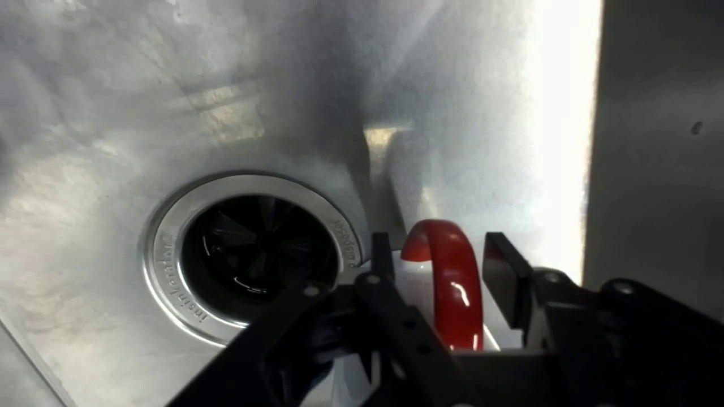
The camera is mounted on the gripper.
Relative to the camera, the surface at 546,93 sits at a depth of 19.5 centimetres.
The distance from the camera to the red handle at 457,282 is 15.7 centimetres.
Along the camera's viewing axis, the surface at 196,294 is 24.0 centimetres out.
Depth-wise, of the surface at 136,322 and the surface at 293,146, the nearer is the surface at 293,146.
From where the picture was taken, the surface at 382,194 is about 21.4 centimetres away.
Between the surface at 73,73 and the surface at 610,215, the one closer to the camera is the surface at 73,73.
